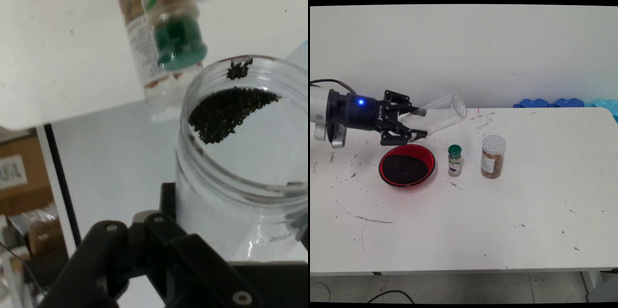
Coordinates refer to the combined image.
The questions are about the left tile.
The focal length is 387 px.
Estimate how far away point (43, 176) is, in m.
1.275
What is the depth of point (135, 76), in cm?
64.6
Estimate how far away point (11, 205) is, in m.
1.283
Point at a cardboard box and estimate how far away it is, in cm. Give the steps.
Pixel: (5, 173)
Edges: (2, 144), (19, 212)
Size in pixels = √((19 − 2)² + (212 − 144)²) = 70 px
Actual size ≈ 22.9 cm
Depth = focal length × actual size / size in pixels = 387 × 22.9 / 70 = 126.6 cm
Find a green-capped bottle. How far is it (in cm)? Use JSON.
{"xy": [172, 45], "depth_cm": 25.8}
